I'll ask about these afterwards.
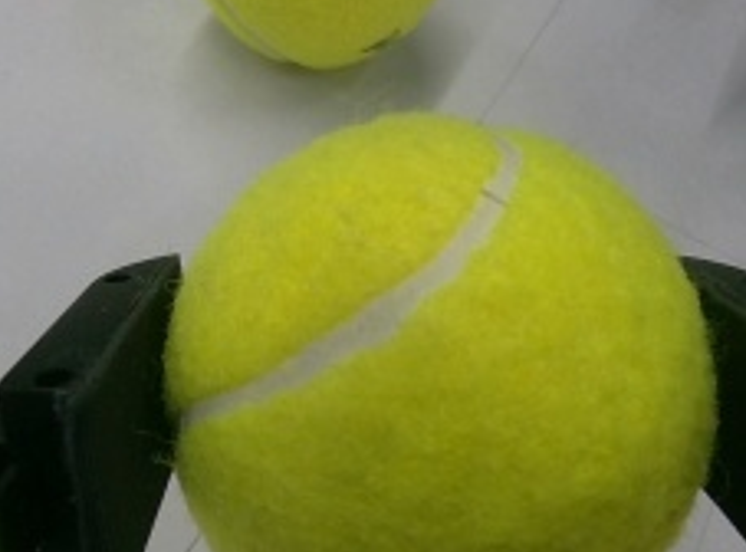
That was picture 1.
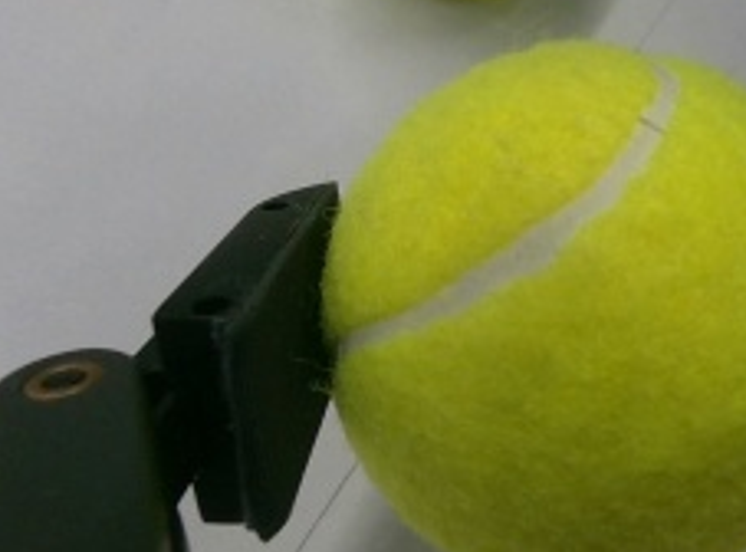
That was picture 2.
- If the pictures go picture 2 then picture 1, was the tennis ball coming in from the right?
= yes
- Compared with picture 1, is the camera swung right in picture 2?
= no
